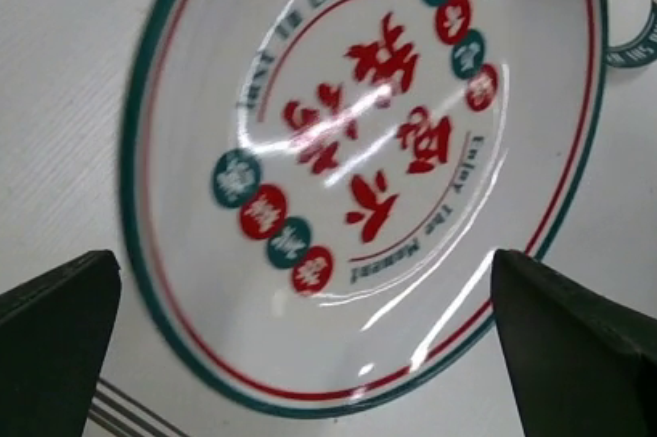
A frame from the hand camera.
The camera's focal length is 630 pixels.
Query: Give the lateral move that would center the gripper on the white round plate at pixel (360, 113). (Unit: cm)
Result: right 1.8 cm
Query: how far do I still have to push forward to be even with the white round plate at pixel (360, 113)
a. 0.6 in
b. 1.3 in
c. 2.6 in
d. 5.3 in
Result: c
